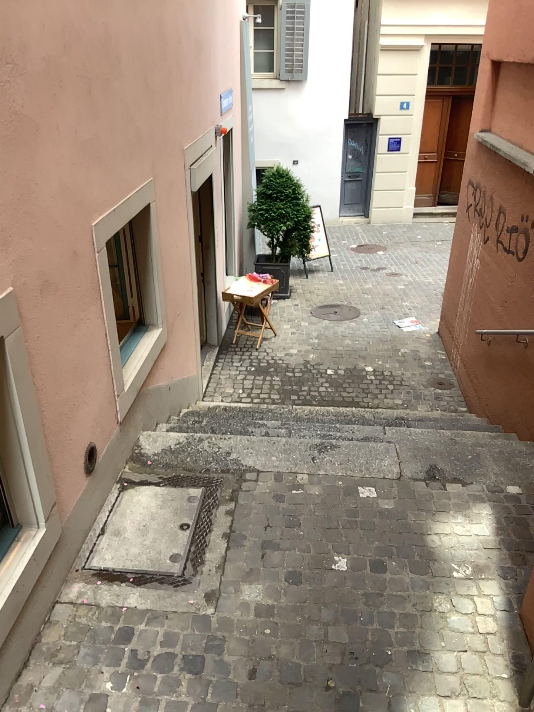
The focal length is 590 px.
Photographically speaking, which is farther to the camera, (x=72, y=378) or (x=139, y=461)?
(x=139, y=461)

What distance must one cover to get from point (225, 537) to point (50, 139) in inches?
83.5

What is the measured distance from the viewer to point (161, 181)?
4.30 m

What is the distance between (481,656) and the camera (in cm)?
249

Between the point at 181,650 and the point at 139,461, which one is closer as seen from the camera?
the point at 181,650

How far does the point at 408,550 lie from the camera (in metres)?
3.06

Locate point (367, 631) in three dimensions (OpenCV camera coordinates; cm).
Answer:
(45, 125, 262)

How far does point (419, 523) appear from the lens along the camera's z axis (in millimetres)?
3246

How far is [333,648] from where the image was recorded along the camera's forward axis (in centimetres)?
254

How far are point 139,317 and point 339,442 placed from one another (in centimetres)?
161

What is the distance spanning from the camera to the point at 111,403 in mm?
3445

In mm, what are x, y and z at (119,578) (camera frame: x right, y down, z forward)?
(-712, 1120, 2885)

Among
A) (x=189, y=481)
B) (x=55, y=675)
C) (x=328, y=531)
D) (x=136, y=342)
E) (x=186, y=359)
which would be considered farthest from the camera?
(x=186, y=359)

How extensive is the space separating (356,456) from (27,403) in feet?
7.11

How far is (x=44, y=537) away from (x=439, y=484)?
2.23 metres

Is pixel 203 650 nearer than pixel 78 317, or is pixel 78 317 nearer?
pixel 203 650

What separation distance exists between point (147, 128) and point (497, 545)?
3.30 m

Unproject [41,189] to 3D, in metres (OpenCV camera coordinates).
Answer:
(-0.92, -0.65, 2.42)

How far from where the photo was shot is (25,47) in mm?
2268

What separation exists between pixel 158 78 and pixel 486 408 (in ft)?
10.8

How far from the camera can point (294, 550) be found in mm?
3072

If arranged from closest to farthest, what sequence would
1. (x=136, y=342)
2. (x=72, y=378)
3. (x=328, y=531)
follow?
(x=72, y=378)
(x=328, y=531)
(x=136, y=342)

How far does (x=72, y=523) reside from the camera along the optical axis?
2.99 meters
